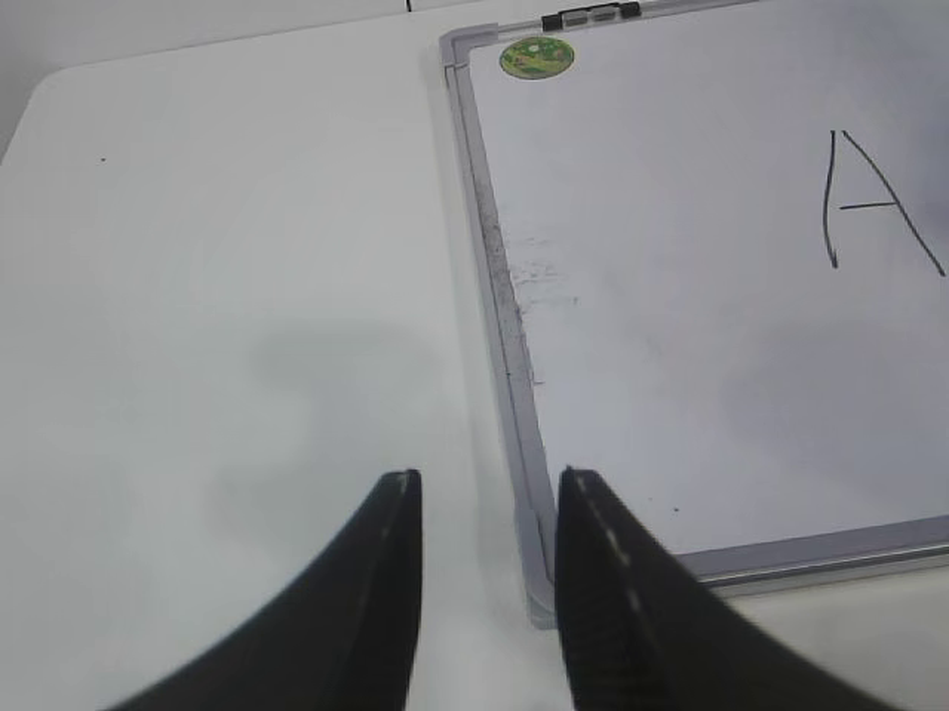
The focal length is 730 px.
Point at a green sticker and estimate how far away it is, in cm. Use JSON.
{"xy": [536, 58], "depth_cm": 55.6}
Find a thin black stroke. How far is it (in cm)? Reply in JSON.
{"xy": [848, 137], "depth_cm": 46.2}
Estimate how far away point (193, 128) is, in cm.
54.9
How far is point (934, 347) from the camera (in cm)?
35.8
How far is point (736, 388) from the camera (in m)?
0.35
